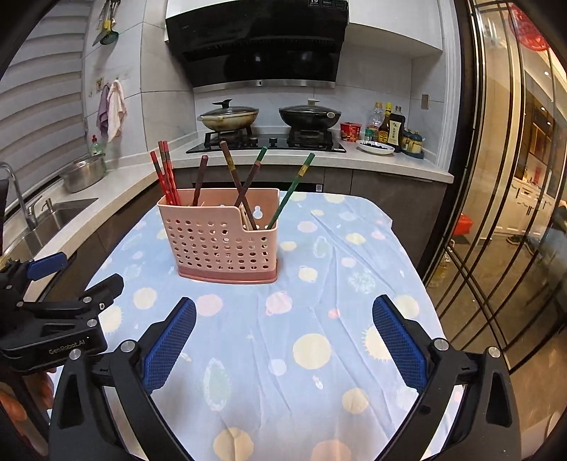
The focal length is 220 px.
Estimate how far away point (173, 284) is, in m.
0.349
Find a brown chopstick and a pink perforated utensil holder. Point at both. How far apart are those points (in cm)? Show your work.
Brown chopstick: pixel (223, 143), depth ≈ 23.3 cm
Pink perforated utensil holder: pixel (211, 245), depth ≈ 32.1 cm
Gap in the image plane ≈ 12.8 cm
Depth gap = 32.1 - 23.3 = 8.8 cm
Distance = sqrt(gap in the image plane^2 + depth gap^2) = sqrt(12.8^2 + 8.8^2) = 15.5 cm
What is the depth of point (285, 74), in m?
1.020
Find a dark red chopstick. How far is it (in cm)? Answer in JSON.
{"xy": [205, 157], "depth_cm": 23.7}
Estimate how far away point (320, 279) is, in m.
0.374
